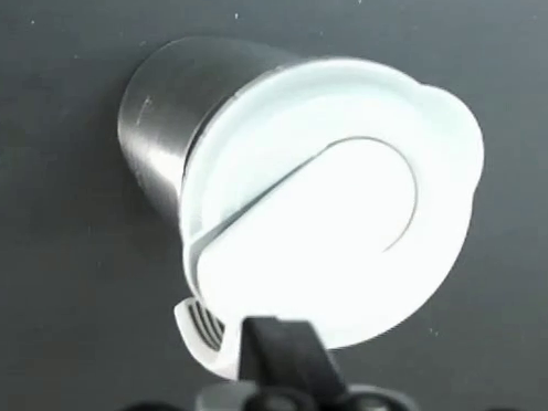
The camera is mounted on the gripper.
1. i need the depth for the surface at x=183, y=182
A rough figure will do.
24 cm from the camera.
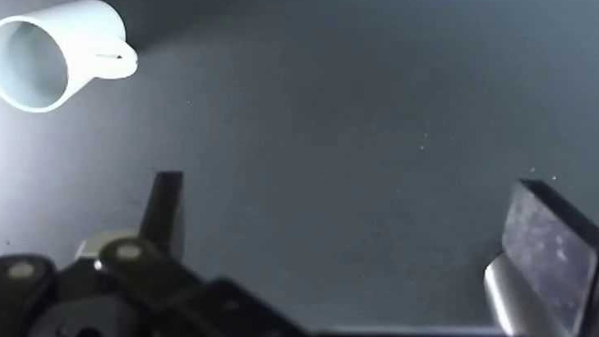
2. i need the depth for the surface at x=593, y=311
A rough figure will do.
10 cm from the camera.
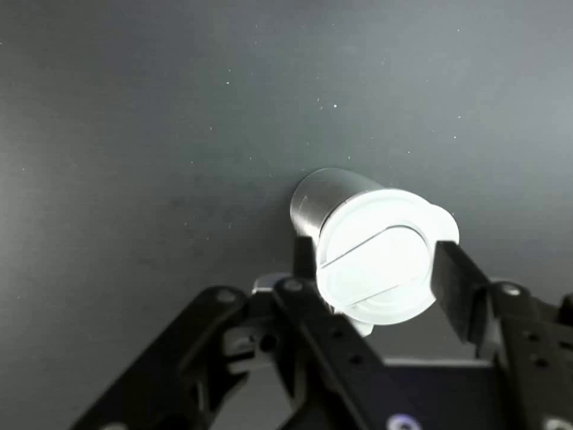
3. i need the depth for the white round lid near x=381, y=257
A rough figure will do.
27 cm from the camera.
